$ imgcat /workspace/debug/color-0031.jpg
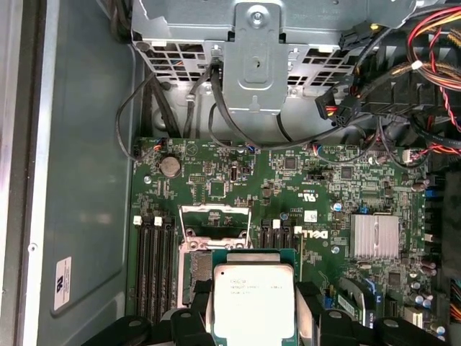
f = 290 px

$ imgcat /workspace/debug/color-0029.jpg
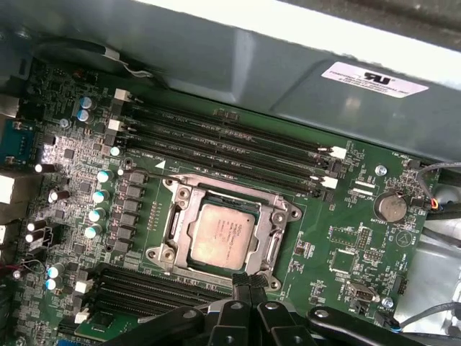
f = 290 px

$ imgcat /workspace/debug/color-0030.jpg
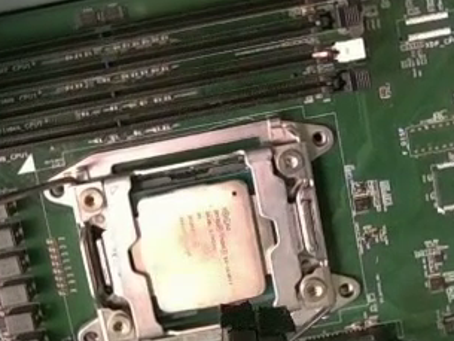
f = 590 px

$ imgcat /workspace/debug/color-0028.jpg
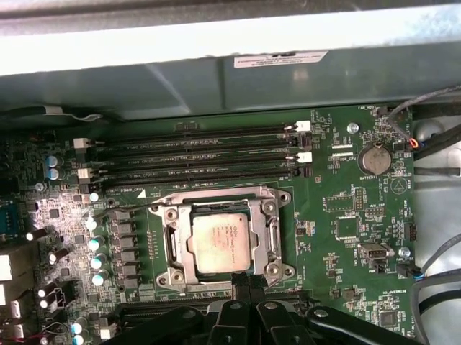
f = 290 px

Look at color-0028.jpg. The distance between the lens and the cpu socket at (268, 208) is 20.2 centimeters.
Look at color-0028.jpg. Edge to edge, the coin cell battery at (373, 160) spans 2.3 centimeters.
